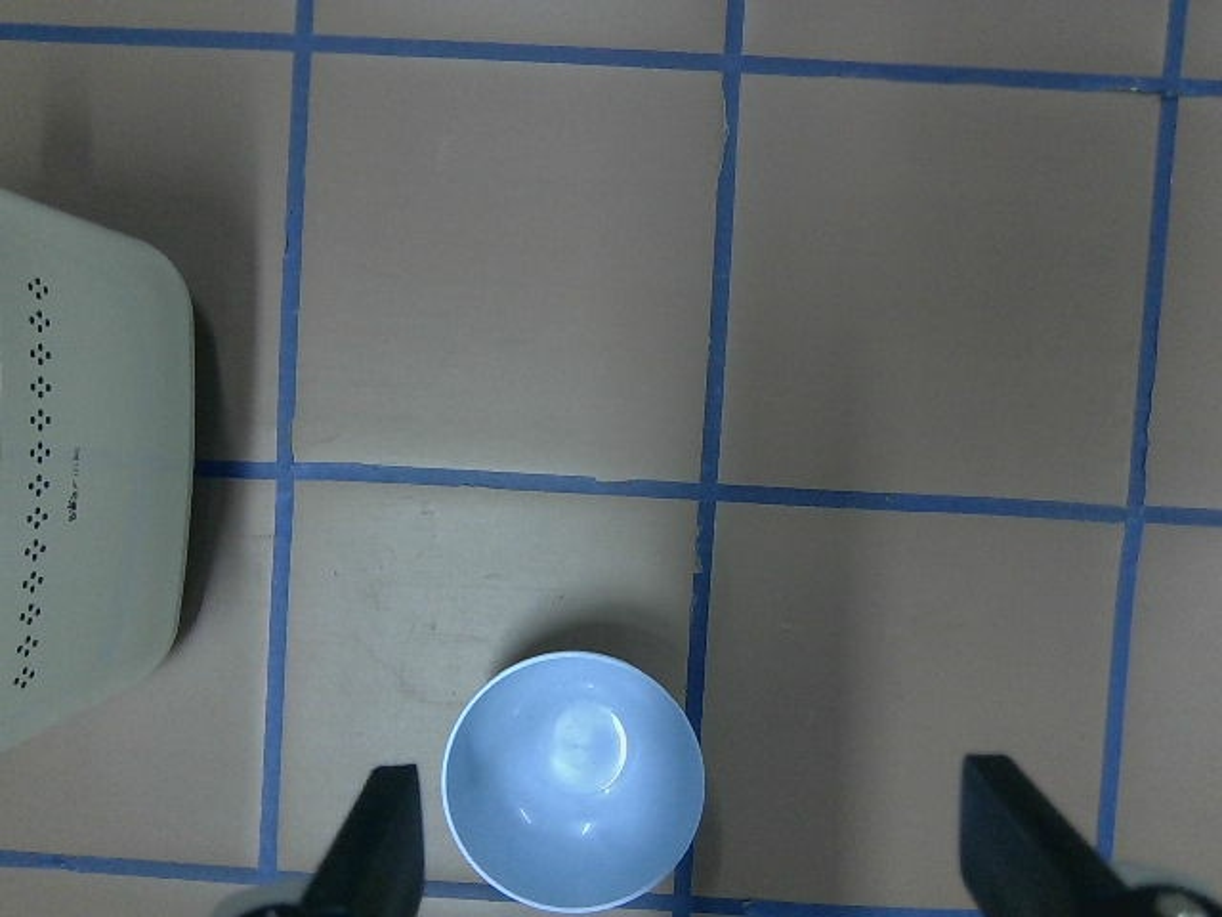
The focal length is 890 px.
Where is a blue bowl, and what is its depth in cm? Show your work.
Pixel: (569, 768)
Opposite edges: (457, 840), (688, 724)
Size in the image = sqrt((688 - 457)^2 + (840 - 724)^2) = 258 px
Physical size ≈ 13.4 cm
Distance = focal length * physical size / size in the image = 890 * 13.4 / 258 = 46.2 cm
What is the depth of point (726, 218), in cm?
49.4
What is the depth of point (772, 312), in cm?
49.6
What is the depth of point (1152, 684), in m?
0.501
